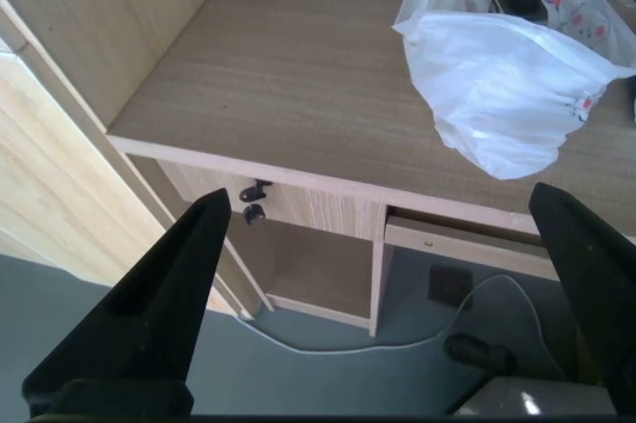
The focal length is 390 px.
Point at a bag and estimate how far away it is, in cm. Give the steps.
Location: (513, 75)
Endpoints: (519, 18), (519, 177)
Apparent size = 177 - 18 = 159 px
True size ≈ 13.1 cm
Distance = focal length * true size / apparent size = 390 * 13.1 / 159 = 32.1 cm
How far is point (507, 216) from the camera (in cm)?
37.5
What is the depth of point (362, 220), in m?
0.489
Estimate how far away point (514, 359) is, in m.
0.961
